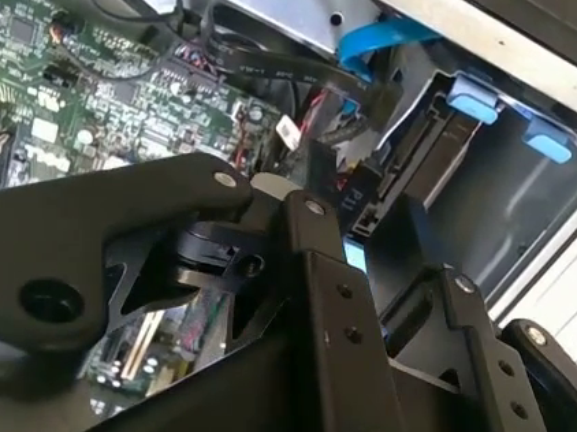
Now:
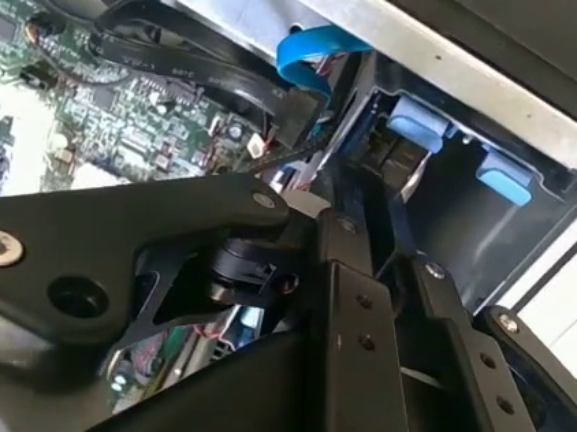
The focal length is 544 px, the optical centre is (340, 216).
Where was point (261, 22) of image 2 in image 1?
[307, 14]
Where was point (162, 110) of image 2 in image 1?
[185, 99]
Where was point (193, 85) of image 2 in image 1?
[217, 74]
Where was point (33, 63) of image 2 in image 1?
[52, 62]
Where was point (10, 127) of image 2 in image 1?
[31, 128]
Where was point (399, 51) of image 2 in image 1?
[468, 39]
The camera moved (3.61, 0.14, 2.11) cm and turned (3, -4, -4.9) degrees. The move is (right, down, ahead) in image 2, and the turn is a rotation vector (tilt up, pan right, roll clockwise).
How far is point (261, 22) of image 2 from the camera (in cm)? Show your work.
Same point in image 1: (307, 14)
Lens distortion: small
With the camera's turn undone = (307, 14) rotated by (-3, 4, 4.9) degrees = (361, 46)
Shift in x = 361 - 261 = 100 px
Pixels from centre = 361 - 340 = 21 px
Depth = (focal length · move right - pixels from centre · move ahead) / shift = (544 · 3.61 - 21 · 2.11) / 100 = (1963.84 - 44.31) / 100 = 1919.53 / 100 = 19.2 cm
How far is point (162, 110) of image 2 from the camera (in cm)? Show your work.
Same point in image 1: (185, 99)
Lens distortion: small
With the camera's turn undone = (185, 99) rotated by (-3, 4, 4.9) degrees = (236, 119)
Shift in x = 236 - 162 = 74 px
Pixels from centre = 236 - 340 = -104 px
Depth = (focal length · move right - pixels from centre · move ahead) / shift = (544 · 3.61 - (-104) · 2.11) / 74 = (1963.84 - (-219.44)) / 74 = 2183.28 / 74 = 29.5 cm
